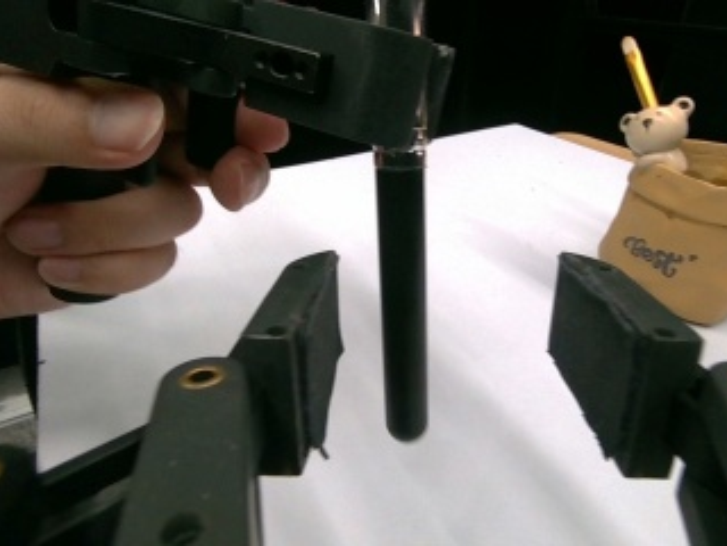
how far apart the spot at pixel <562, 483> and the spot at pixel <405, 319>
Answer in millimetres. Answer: 105
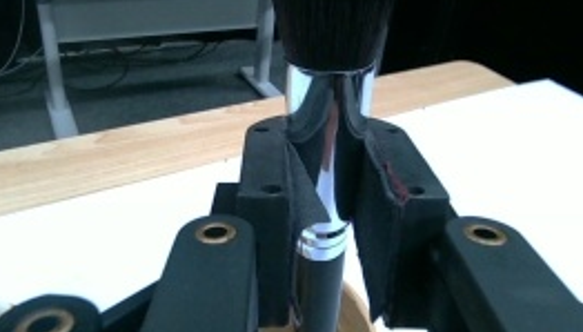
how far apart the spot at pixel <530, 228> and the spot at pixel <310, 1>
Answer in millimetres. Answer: 311
